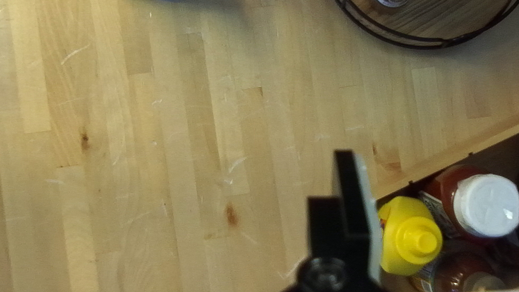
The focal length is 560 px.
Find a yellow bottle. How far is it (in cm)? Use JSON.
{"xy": [411, 234], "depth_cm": 45.9}
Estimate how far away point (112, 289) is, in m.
0.580
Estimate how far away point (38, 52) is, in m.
0.588
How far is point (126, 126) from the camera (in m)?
0.591
